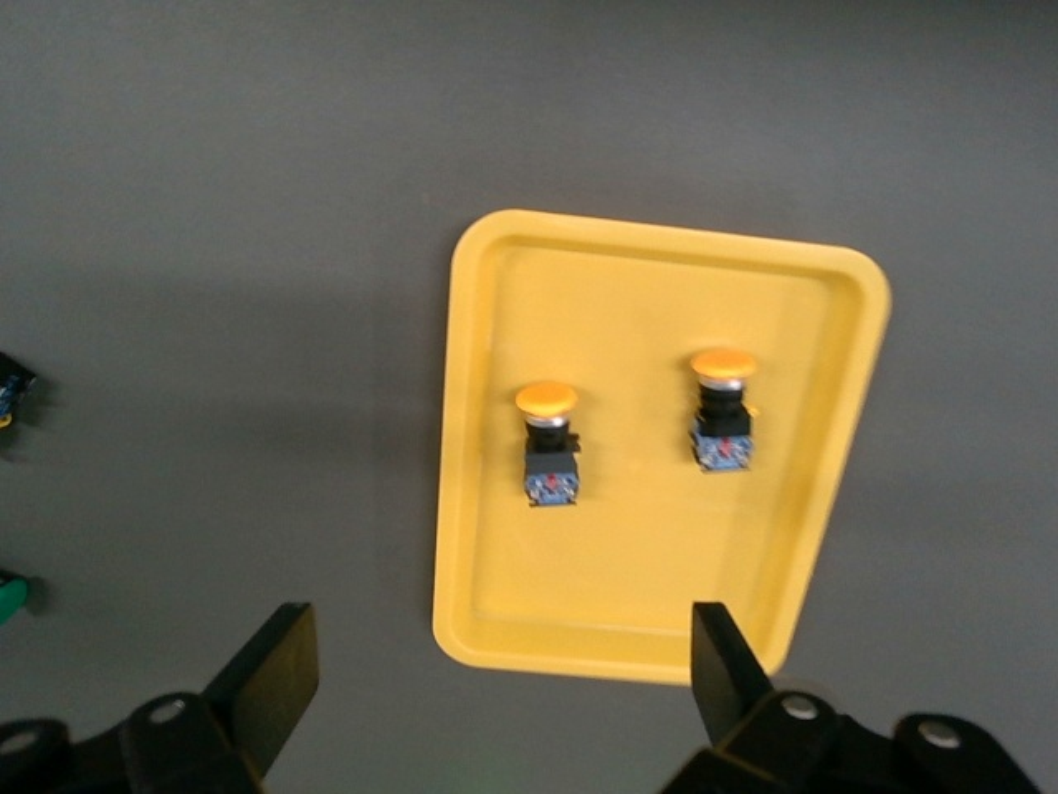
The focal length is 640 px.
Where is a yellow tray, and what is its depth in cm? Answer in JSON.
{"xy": [592, 305], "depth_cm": 41.7}
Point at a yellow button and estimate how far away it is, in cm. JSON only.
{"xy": [546, 401], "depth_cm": 41.4}
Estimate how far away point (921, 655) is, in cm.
51.3
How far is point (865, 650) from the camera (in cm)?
51.2
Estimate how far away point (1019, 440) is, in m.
0.448
